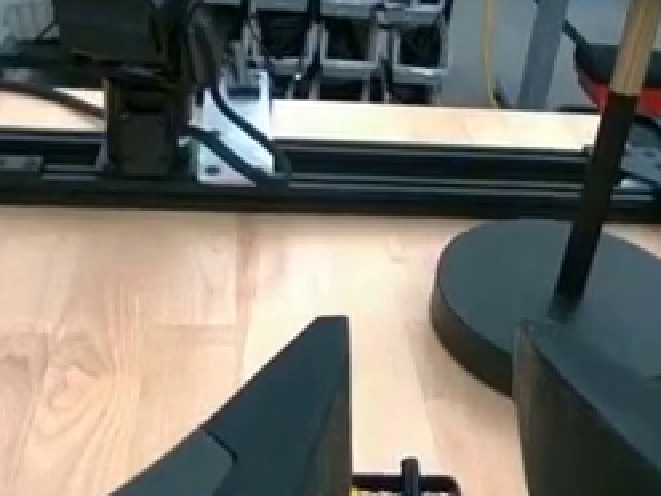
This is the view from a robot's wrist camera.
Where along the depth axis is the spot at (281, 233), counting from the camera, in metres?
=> around 0.548 m
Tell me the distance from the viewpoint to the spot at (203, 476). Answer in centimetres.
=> around 6.6 cm
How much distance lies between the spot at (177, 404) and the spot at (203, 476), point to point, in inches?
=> around 14.2 in
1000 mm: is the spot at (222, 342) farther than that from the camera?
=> no
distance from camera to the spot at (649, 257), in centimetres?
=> around 51.0 cm
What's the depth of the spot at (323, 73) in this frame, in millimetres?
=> around 2180 mm
